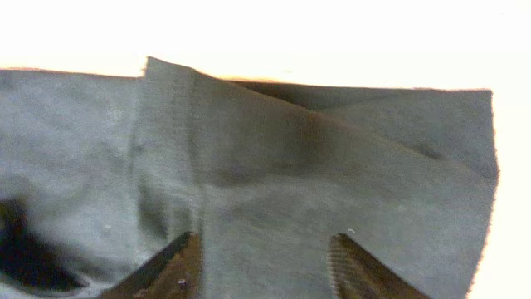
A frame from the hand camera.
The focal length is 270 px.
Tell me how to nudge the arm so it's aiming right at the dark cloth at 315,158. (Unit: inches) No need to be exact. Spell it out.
One inch right, zero inches up.
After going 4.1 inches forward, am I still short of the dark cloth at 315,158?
Nope.
